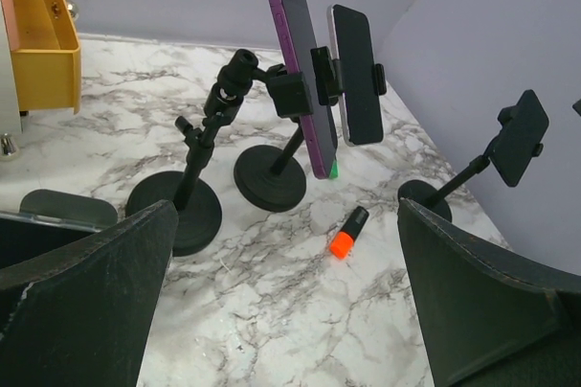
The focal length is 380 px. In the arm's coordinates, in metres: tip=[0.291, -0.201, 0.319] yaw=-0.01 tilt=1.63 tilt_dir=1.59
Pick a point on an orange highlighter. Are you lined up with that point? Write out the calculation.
Orange highlighter: pixel (348, 234)
Where the gripper would land if lowered straight down: (153, 385)
Offset right in the picture ≈ 0.218 m
Offset up in the picture ≈ 0.211 m
Picture right, in the arm's axes = (cos(yaw), sin(yaw)) = (cos(-0.01), sin(-0.01)) = (1.000, -0.010)
Picture up, in the arm's axes = (-sin(yaw), cos(yaw)) = (0.010, 1.000)
Move = offset right × picture right + offset up × picture up = 0.218 × (1.000, -0.010) + 0.211 × (0.010, 1.000) = (0.220, 0.209) m
New position = tip + move = (0.291, -0.201) + (0.220, 0.209) = (0.511, 0.008) m
Distance to move = √(0.220² + 0.209²) = 0.303 m
Lined up (within 0.02 m)? 0.303 ≥ 0.02, so no
